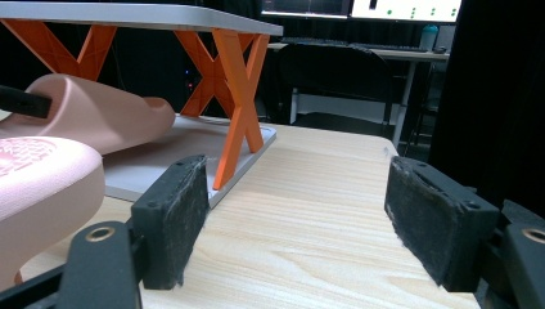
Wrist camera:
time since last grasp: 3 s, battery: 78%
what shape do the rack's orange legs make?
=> they cross over each other in an x shape.
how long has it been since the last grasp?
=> 3 s
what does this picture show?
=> a robot gripper's two dark jaws are open over a light wooden table, with pink slipper-like items and a small rack with orange legs on the left.
How far away from the viewer does the point at (97,112) sit? Reply in plain English.
=> I'd estimate 28.3 centimeters.
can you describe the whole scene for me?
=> a light wood tabletop fills the foreground, with a pair of black gripper jaws reaching in from the sides. on the left there are soft pink items that look like slippers and a grey and orange rack. the background is dark, with a desk, a chair and lit screens.
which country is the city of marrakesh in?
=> marrakesh is in morocco.
